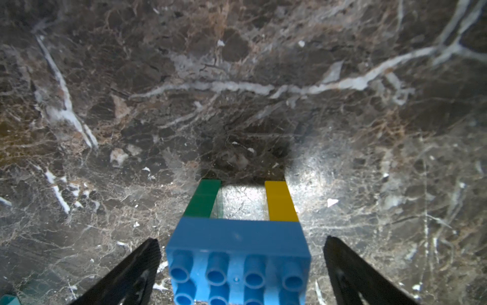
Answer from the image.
Input: The arm nudges the yellow leg at (280, 202) directly toward the dark green leg at (203, 201). In which image direction does the yellow leg at (280, 202) move, left or right?
Output: left
Input: Cutting the photo along a vertical line between the dark green leg at (203, 201) and the yellow leg at (280, 202), which half, left or right, would the dark green leg at (203, 201) end up in?
Output: left
